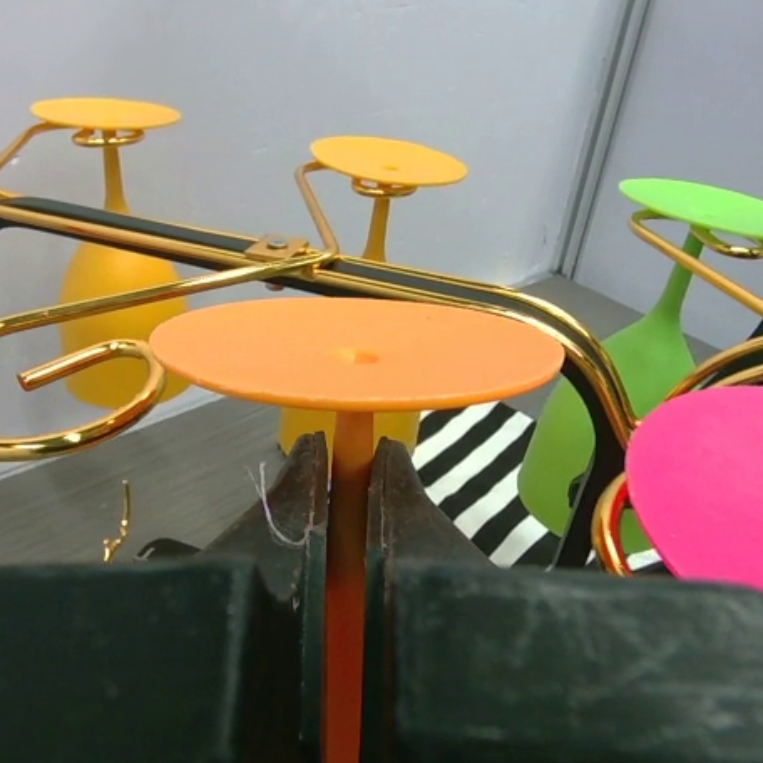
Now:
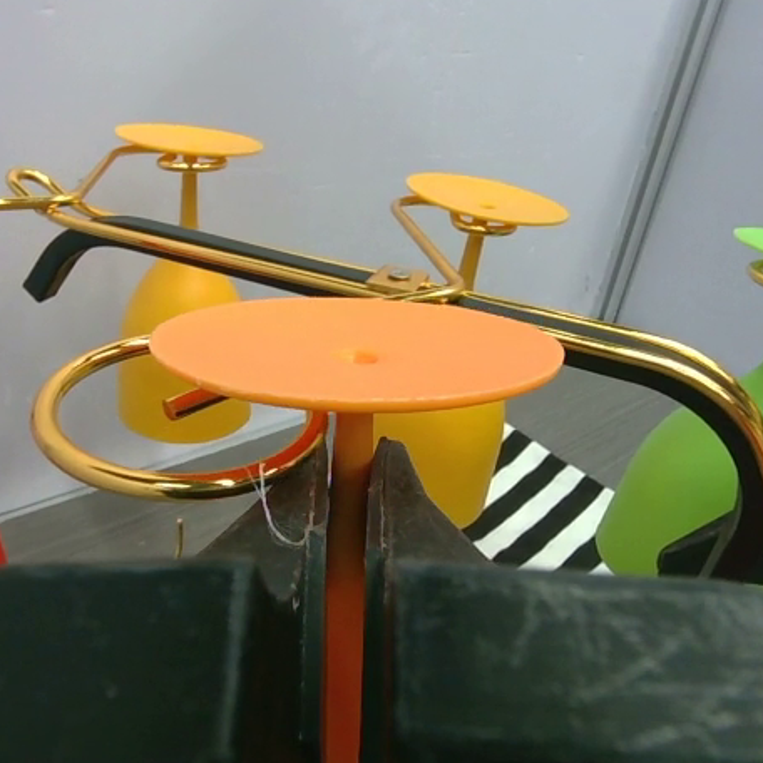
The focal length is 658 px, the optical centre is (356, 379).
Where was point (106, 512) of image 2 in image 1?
[66, 479]
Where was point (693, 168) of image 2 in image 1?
[643, 113]
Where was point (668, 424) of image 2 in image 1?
hidden
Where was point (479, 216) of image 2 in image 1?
[379, 179]
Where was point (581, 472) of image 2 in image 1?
[529, 418]
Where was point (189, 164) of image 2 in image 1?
[106, 139]
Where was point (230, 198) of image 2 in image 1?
[162, 167]
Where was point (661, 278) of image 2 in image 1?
[616, 225]
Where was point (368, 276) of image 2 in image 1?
[249, 246]
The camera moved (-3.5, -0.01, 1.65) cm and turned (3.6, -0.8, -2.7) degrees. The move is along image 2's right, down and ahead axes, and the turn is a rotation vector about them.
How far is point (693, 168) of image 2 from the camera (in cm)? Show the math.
Match in image 1: (643, 113)
Lens distortion: small
Without the rotation = (643, 113) rotated by (-3.6, 0.8, 2.7) degrees = (659, 172)
Parallax in x = 659 - 693 = -34 px
Pixels from centre = 659 - 356 = 303 px
Depth = (focal length * move right - pixels from centre * move ahead) / parallax = (658 * (-3.5) - 303 * 1.65) / (-34) = (-2303 - 499.95) / (-34) = -2802.95 / (-34) = 82.4 cm
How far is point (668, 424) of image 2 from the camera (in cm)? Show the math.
Match in image 1: hidden, so can't triangulate
Depth by eye: about 31.1 cm
